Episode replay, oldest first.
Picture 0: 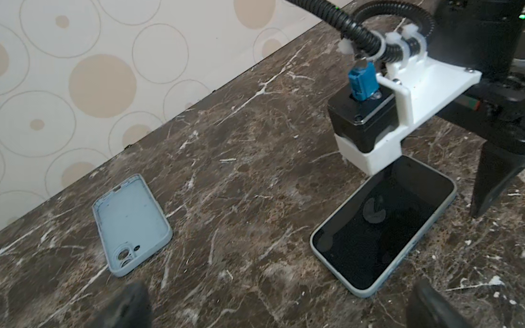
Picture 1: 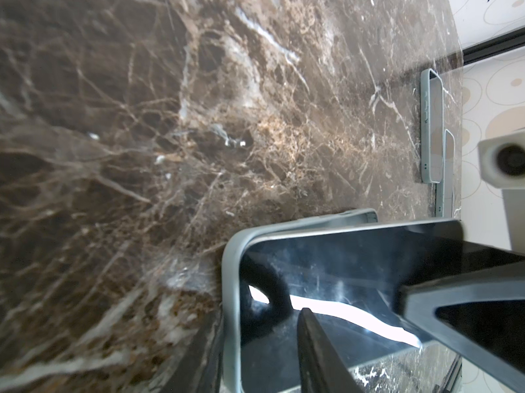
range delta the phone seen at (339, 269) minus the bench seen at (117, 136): 0.043m
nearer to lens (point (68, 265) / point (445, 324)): point (68, 265)
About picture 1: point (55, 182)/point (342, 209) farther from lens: point (342, 209)
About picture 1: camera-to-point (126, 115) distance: 0.075m
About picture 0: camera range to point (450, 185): 0.324m
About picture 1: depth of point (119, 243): 0.074m
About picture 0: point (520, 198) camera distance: 0.299m
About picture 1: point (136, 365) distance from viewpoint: 0.077m
